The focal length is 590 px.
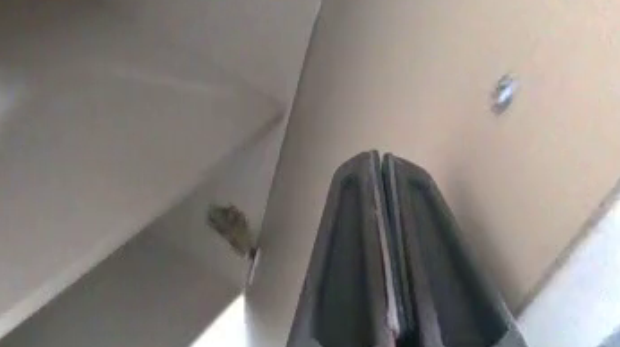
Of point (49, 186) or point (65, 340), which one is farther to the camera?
point (65, 340)

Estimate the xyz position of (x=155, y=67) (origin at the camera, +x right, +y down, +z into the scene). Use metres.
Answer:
(-0.131, -0.090, 0.507)

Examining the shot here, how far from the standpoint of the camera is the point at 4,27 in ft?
1.56

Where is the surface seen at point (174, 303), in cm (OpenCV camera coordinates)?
(-14.6, 14.1, 62.9)

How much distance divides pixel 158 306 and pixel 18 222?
0.987 ft

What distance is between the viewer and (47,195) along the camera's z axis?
0.36 meters

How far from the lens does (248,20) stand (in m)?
0.51

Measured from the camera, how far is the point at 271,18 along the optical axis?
1.630ft

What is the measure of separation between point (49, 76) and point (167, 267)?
0.917ft

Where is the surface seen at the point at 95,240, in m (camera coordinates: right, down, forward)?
(-0.126, 0.040, 0.348)

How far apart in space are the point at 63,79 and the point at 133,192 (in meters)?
0.13

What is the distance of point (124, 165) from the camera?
404 mm

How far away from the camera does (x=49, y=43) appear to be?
1.579ft

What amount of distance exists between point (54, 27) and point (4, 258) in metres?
0.25

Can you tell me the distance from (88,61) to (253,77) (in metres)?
0.14

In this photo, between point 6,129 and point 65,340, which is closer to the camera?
point 6,129

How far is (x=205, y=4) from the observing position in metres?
0.52

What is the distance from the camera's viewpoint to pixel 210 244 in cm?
65.8

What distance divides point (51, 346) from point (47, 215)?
25.7cm

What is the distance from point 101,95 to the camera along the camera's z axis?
452 millimetres

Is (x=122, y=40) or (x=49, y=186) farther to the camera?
(x=122, y=40)
